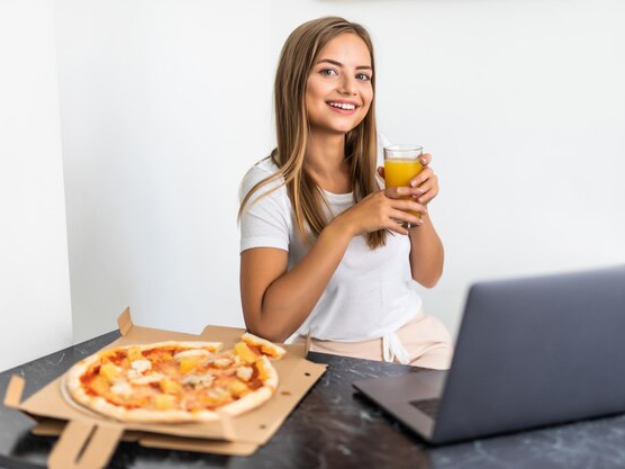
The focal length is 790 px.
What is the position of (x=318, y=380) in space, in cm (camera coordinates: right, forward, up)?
(1, 130, -24)

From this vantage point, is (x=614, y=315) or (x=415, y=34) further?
(x=415, y=34)

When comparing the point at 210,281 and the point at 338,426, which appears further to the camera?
the point at 210,281

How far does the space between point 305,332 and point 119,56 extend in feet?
3.49

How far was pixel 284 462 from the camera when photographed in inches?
39.5

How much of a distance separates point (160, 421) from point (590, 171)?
180 cm

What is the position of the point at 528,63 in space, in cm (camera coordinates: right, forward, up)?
(68, 247, 53)

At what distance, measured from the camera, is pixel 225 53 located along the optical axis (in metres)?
2.76

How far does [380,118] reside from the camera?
2643 millimetres

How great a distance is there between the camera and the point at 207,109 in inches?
107

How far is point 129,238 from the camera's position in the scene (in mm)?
2440

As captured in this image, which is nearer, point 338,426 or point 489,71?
point 338,426

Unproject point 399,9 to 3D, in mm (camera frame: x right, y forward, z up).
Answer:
(286, 2598, 739)

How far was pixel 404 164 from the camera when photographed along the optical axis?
152cm

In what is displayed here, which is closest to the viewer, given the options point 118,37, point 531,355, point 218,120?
point 531,355

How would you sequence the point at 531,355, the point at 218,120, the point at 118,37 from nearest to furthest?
the point at 531,355
the point at 118,37
the point at 218,120

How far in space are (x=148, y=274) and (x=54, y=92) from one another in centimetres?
102

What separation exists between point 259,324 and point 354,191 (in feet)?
1.40

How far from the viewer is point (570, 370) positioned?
40.8 inches

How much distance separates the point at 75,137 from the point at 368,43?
912 millimetres

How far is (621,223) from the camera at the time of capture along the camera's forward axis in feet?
7.99

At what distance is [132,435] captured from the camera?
1.07 metres

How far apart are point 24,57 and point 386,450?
1028 millimetres
